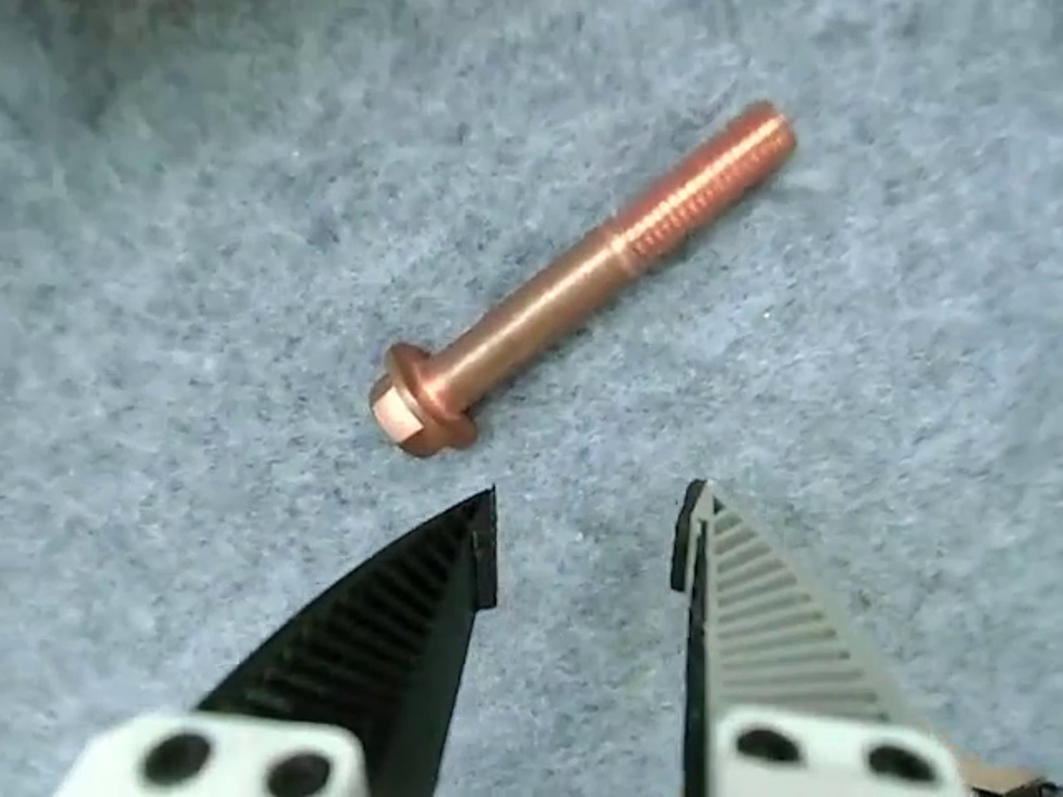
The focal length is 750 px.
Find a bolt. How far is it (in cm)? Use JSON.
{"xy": [582, 274], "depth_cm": 10.8}
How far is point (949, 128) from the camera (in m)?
0.104
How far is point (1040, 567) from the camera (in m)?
0.147
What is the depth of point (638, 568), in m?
0.144
